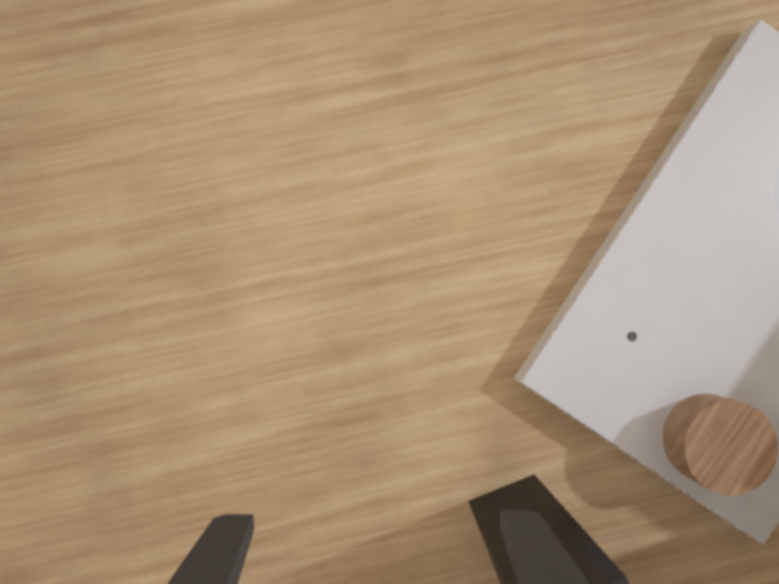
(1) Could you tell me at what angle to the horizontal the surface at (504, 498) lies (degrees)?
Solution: 90
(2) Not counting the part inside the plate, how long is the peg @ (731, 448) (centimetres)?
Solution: 1.5
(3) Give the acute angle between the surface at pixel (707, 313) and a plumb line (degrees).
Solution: 90
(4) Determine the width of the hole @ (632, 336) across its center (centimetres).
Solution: 0.4
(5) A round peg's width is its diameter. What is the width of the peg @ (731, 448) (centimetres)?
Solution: 3.5
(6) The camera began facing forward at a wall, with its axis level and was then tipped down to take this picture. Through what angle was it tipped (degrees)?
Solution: 88
